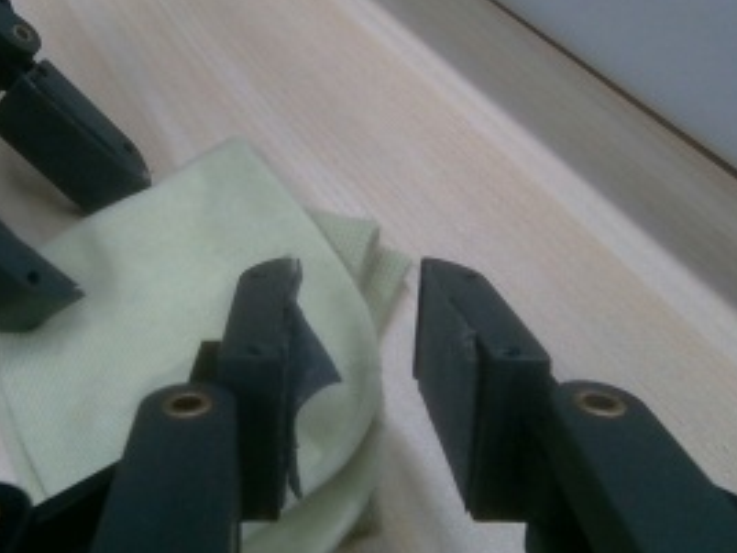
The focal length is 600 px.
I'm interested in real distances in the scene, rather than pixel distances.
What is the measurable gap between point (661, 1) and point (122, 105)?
0.157 m

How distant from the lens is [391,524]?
126mm

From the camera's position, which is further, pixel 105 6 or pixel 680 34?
pixel 105 6

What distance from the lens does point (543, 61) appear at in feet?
0.651

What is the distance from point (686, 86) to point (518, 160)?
4.5cm

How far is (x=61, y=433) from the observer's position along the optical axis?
0.366 feet

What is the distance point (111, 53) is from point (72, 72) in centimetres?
1.5

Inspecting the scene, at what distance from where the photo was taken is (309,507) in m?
0.116

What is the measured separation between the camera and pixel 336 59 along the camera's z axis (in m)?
0.199

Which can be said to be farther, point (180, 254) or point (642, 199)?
point (642, 199)

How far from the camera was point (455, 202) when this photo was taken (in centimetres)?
16.9

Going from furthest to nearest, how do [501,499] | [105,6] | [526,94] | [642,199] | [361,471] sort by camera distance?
1. [105,6]
2. [526,94]
3. [642,199]
4. [361,471]
5. [501,499]

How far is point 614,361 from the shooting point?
146 millimetres

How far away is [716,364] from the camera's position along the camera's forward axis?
0.146 meters

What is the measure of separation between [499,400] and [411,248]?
3.63 inches

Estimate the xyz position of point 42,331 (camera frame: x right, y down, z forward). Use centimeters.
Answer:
(-7.8, 1.3, 13.6)

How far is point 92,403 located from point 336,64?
0.134 m

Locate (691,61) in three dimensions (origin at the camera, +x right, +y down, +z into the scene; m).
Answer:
(0.081, -0.055, 0.160)

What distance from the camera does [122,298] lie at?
0.459ft

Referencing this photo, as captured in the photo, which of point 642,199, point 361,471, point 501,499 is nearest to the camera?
point 501,499

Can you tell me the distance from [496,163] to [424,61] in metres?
0.047

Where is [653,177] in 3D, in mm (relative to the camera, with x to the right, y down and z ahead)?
(78, -27, 174)

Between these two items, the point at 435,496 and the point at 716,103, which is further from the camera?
the point at 716,103
